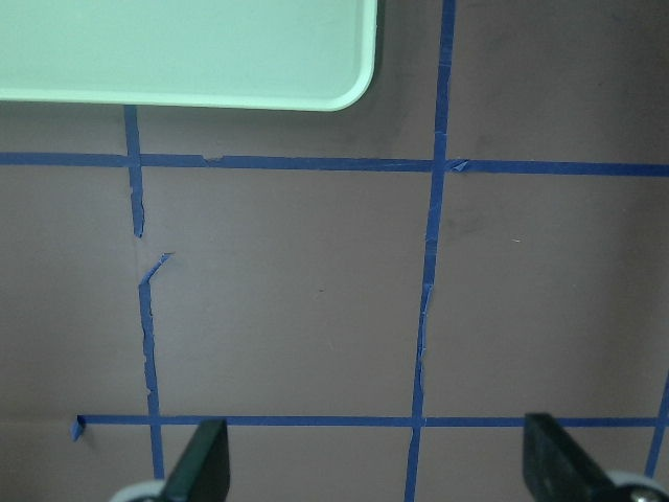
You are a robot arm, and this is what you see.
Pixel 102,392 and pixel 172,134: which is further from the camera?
Pixel 102,392
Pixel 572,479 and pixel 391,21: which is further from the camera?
Pixel 391,21
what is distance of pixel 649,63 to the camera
0.374 m
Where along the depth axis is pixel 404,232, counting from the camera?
0.408 m
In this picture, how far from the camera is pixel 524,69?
0.374 m
